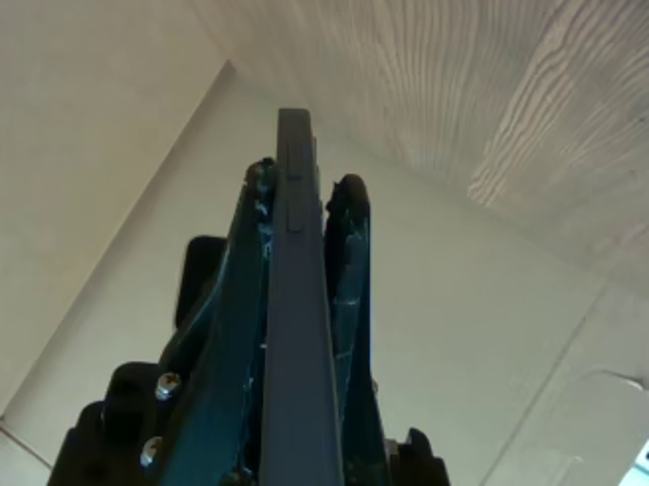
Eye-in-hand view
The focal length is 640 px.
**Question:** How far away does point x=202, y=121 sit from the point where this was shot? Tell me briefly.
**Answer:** Estimated at 96.3 centimetres.

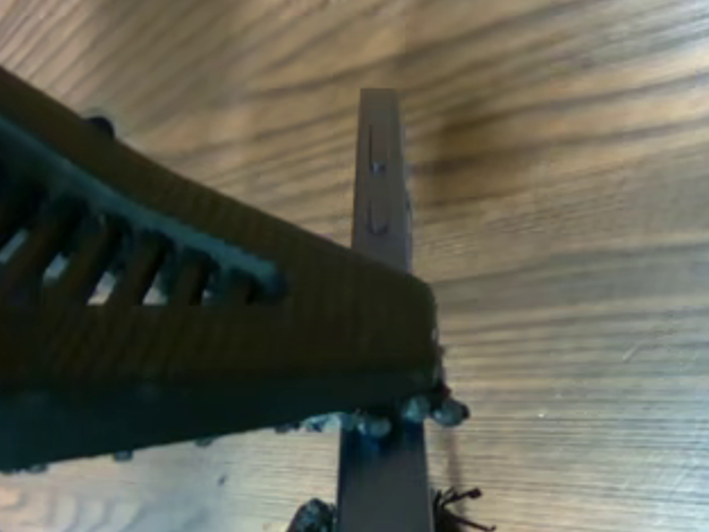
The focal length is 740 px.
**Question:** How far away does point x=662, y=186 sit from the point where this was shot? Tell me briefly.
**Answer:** Estimated at 16.9 centimetres.

